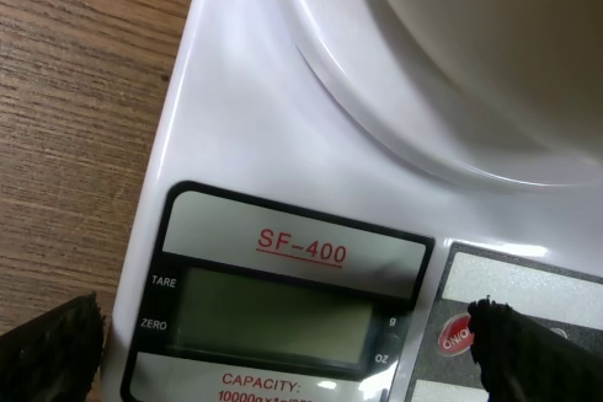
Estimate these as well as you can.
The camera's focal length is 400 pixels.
**how far in front of the tool tip is the scale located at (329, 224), along the approach
In centimeters, please.**
Approx. 1.3 cm.

**Determine the left-right offset of the scale from the fingertips. In centimeters, please.**
Something like 0.9 cm right.

**Looking at the wrist feed, should the fingers be moved up or down to point at the scale?**
In the picture, up.

